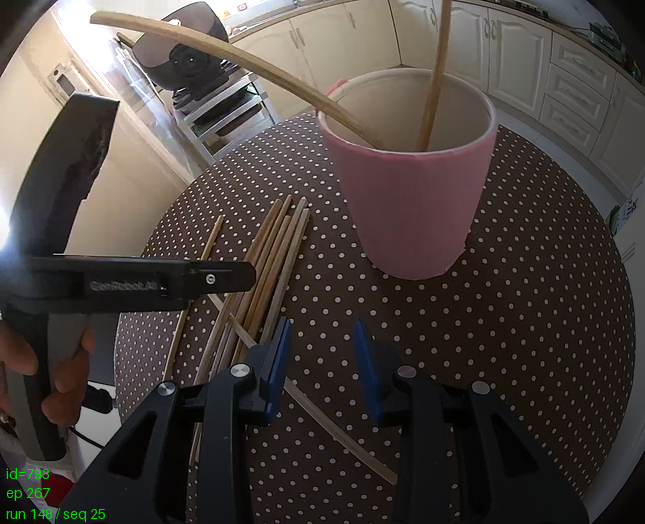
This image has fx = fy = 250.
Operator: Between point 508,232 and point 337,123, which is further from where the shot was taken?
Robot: Point 508,232.
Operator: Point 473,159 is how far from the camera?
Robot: About 0.07 meters.
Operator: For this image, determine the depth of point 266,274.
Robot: About 0.19 meters.
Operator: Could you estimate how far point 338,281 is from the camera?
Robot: About 0.17 meters.
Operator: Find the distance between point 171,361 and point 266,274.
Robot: About 0.12 meters.
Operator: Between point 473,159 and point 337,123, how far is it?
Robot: About 0.06 meters.
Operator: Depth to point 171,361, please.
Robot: About 0.18 meters.
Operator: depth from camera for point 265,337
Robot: About 0.16 meters.
